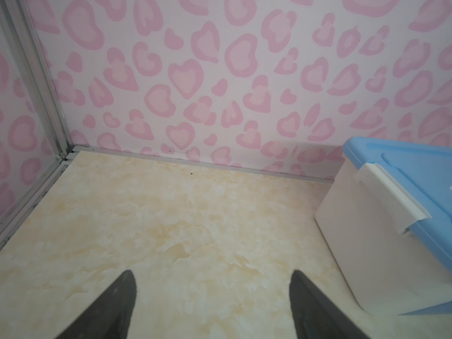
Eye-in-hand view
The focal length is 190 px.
- How should I move, left or right, to get my gripper in line with the shut box at x=360, y=225?
- right
- Give the depth of the shut box at x=360, y=225 relative to the camera. A rough figure will do.
- 31 cm
